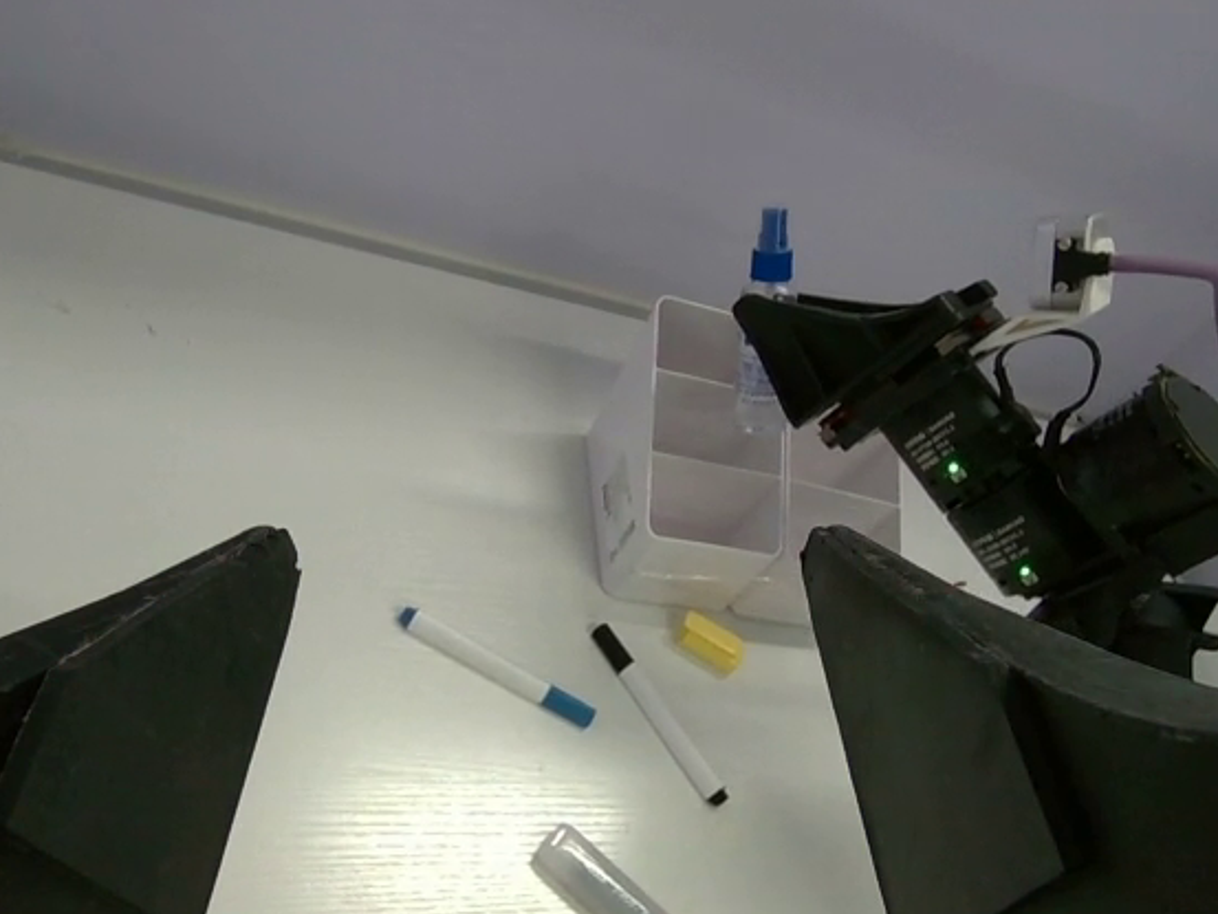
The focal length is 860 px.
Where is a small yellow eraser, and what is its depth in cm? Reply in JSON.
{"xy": [703, 639], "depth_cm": 54.1}
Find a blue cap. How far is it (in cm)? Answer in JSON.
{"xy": [774, 260], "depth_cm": 46.2}
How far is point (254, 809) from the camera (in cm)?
39.1
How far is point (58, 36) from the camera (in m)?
0.579
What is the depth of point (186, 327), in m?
0.557
